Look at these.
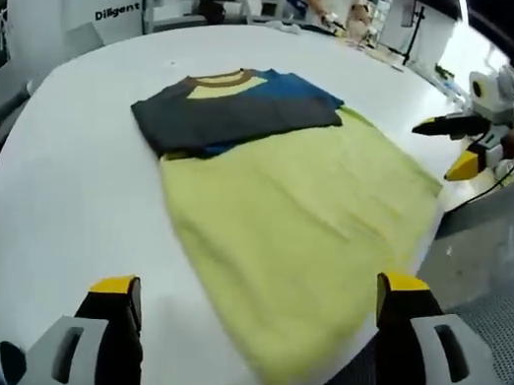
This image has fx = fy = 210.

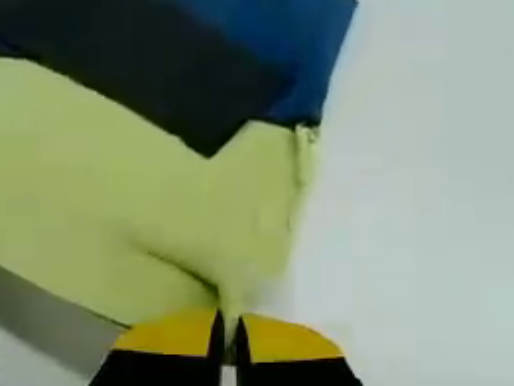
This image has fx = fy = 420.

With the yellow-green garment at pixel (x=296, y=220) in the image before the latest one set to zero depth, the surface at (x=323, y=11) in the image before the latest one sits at 79.9 cm.
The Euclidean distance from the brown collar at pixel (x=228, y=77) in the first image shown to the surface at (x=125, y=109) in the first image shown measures 20.3 cm.
